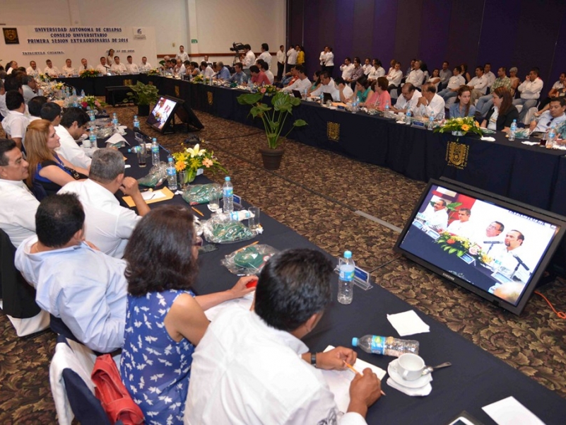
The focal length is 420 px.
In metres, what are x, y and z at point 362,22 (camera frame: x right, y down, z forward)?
(2.61, -6.28, 13.95)

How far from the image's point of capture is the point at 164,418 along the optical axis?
154cm

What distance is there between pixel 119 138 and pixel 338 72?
1202cm

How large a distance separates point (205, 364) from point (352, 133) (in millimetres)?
5626

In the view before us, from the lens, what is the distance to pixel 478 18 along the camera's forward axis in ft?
35.6

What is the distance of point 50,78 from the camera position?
1131cm

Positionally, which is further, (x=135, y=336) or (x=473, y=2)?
(x=473, y=2)

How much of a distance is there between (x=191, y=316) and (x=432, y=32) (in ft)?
41.7

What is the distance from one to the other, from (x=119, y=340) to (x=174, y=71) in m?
12.4

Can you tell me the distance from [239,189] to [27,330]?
117 inches

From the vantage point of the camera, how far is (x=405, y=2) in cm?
1249

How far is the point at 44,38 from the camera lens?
13.2 m

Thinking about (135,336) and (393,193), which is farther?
(393,193)

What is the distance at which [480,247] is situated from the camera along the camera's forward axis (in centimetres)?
273

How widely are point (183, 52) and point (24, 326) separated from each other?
14.6 metres

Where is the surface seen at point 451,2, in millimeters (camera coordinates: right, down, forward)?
(4506, -5604, 11325)

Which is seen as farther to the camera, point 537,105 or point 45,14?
point 45,14

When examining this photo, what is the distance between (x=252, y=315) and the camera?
1.25 m

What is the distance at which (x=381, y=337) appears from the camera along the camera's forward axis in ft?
5.55

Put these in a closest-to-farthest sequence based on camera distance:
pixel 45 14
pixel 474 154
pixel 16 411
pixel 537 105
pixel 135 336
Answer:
pixel 135 336 < pixel 16 411 < pixel 474 154 < pixel 537 105 < pixel 45 14

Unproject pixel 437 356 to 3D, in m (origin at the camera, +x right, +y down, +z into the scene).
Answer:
(0.61, 0.57, 1.67)

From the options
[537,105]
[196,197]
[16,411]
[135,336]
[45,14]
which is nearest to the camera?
[135,336]

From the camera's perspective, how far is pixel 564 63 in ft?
31.7
